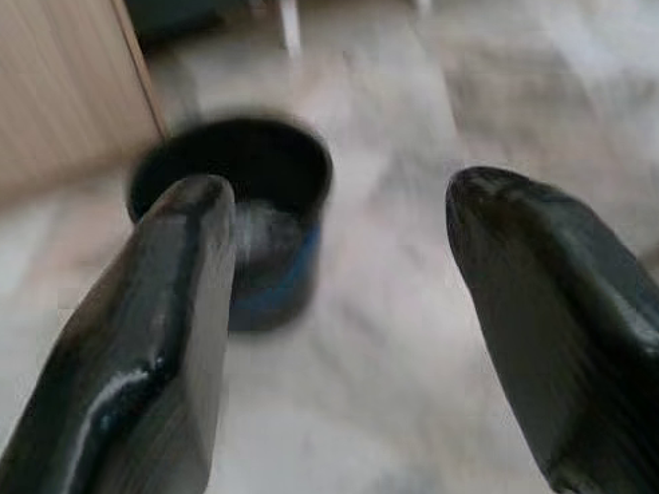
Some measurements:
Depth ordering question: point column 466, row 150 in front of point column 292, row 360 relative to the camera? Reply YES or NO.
NO
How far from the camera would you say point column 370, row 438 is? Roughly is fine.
81 cm
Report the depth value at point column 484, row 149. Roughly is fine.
112 cm
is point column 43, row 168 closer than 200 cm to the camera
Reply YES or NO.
YES
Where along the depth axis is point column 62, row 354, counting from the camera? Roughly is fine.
6 cm
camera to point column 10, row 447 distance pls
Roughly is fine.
6 cm
